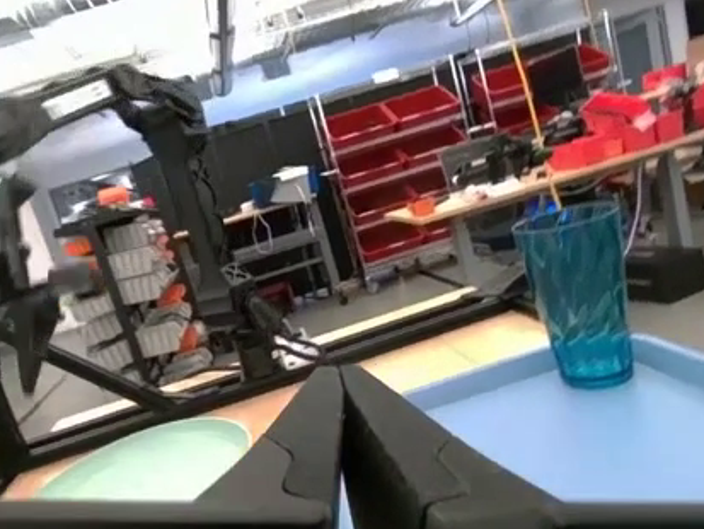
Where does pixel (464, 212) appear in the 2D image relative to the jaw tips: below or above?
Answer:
In the 2D image, pixel (464, 212) is above the jaw tips.
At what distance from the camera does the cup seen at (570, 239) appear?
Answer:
The distance between the camera and the cup seen at (570, 239) comes out to 0.475 m.
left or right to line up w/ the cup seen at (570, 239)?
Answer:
The lateral correction needed for the cup seen at (570, 239) is to the right.
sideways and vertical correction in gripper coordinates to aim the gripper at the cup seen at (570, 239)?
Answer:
The sideways and vertical offset from the gripper's axis to the cup seen at (570, 239) is 0.238 m to the right and 0.069 m down.
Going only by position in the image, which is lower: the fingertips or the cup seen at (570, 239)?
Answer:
In the image, the fingertips appear lower than the cup seen at (570, 239).
